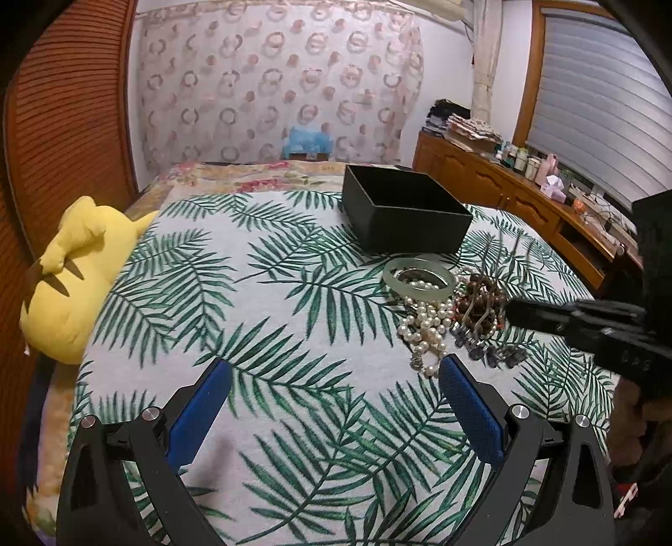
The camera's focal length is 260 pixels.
camera to the spot at [303, 390] distance pls
A. 554 mm
B. 1034 mm
C. 159 mm
D. 297 mm
C. 159 mm

Judging from the image, how far is the spot at [436, 171] from the spot at [323, 410]?
A. 1285 mm
B. 2123 mm
C. 778 mm
B. 2123 mm

Estimate, in the real 3D scene, the distance from the spot at [247, 182] to the spot at [454, 423].
A. 1226 mm
B. 2418 mm
A. 1226 mm

How much distance separates the camera from the spot at [454, 423]?
A. 76 mm
B. 149 mm
B. 149 mm

The spot at [247, 182] vs the spot at [384, 248], which is nearer the lens?
A. the spot at [247, 182]
B. the spot at [384, 248]
B. the spot at [384, 248]

Who is nearer to the camera, the spot at [323, 410] or the spot at [436, 171]?
A. the spot at [436, 171]
B. the spot at [323, 410]
B. the spot at [323, 410]

Let me know the depth of the spot at [143, 159].
A. 987 mm
B. 1525 mm
B. 1525 mm

Taking depth into account, what's the distance between the spot at [303, 390] and the spot at [384, 248]?
A. 174 mm
B. 91 mm
A. 174 mm

